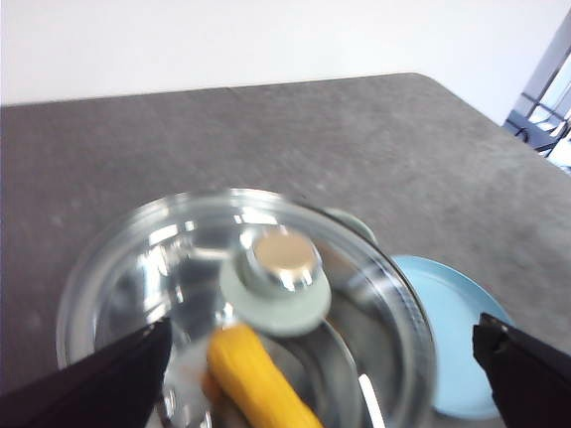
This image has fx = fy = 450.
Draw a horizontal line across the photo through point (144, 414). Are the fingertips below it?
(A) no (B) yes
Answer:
A
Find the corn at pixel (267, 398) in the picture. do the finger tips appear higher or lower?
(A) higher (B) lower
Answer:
A
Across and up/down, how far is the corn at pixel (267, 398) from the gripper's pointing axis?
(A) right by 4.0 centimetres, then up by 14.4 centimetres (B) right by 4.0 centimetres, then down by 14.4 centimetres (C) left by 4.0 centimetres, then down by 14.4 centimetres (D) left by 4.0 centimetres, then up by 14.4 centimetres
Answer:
C
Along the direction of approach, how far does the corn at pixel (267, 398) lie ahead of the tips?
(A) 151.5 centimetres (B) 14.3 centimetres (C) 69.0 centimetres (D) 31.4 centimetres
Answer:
B
